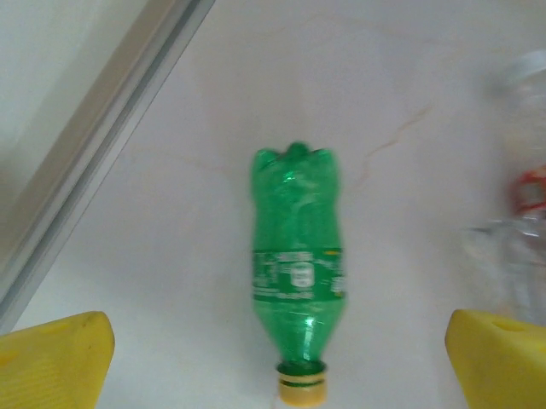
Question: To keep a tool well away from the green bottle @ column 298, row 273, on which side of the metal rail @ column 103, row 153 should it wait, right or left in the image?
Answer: left

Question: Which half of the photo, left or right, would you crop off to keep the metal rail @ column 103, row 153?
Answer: right

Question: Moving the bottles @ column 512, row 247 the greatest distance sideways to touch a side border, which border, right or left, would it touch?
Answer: left

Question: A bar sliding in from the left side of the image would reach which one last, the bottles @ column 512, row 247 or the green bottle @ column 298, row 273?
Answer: the bottles

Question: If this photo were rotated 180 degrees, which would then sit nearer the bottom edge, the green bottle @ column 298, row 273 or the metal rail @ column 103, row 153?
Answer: the metal rail

